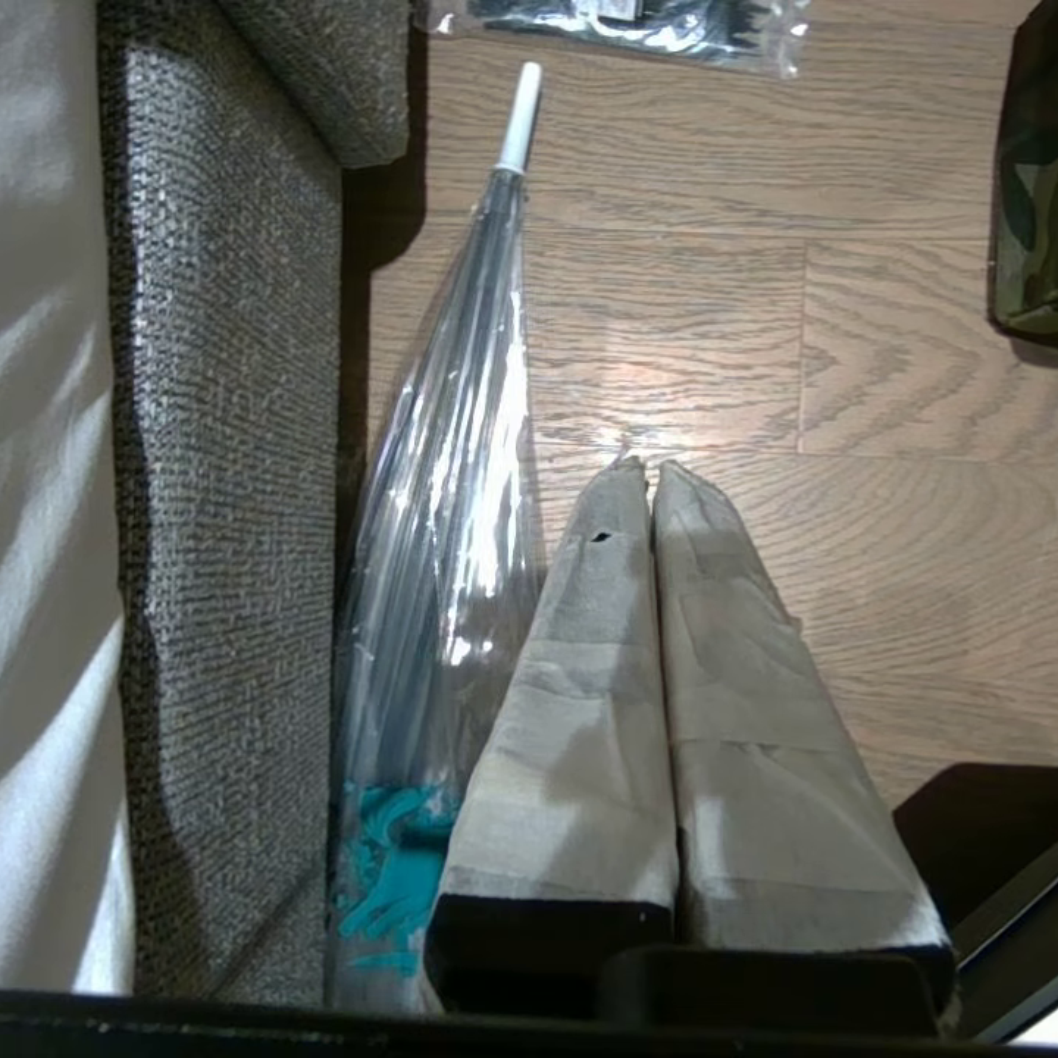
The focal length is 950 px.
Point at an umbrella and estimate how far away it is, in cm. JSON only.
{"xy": [441, 578], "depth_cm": 52.1}
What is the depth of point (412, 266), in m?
0.59
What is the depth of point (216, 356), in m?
0.30
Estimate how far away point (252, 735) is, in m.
0.35
